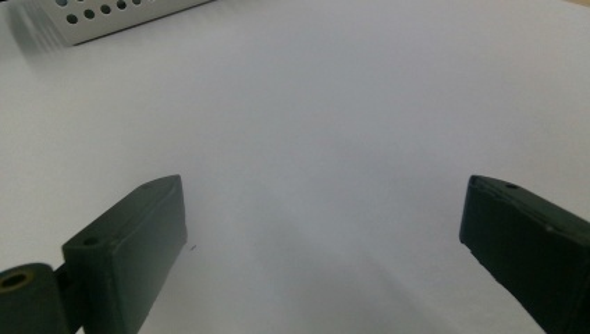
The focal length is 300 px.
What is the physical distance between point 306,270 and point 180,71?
0.197 m

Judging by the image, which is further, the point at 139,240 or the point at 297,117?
the point at 297,117

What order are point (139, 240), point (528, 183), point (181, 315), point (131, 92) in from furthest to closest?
point (131, 92)
point (528, 183)
point (181, 315)
point (139, 240)

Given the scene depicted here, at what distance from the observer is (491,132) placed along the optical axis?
187 millimetres

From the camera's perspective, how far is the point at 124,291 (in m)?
0.060

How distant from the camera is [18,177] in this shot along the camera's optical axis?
0.184 metres

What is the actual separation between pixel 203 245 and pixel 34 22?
14.04 inches

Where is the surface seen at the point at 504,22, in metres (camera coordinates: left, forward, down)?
(-0.193, 0.276, -0.132)

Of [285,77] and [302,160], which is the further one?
[285,77]

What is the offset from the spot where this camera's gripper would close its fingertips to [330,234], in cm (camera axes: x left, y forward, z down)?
(-0.9, 3.6, 2.7)

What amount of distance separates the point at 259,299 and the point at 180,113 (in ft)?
0.473

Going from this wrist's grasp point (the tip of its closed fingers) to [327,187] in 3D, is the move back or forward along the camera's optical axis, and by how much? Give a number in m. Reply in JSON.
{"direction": "forward", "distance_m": 0.055}

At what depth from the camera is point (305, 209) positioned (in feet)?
0.521

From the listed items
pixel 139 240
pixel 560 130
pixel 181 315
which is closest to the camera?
pixel 139 240

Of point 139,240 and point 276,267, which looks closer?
point 139,240

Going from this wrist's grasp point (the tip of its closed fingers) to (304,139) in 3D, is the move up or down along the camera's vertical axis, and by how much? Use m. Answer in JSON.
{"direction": "up", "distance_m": 0.023}

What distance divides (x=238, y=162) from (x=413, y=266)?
0.110m

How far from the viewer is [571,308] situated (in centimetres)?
6.1

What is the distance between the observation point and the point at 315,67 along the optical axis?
0.244 metres

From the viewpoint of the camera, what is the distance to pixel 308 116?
0.206 meters

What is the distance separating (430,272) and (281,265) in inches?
2.63

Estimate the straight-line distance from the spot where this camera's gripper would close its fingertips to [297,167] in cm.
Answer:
6.6

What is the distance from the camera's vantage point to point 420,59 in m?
0.244

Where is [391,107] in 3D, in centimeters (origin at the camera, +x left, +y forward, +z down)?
(-6.7, 20.7, -4.0)

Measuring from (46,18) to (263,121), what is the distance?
313mm

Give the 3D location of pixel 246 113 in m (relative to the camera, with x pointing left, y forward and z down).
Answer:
(0.033, 0.212, -0.037)

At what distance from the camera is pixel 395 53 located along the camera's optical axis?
0.252 m
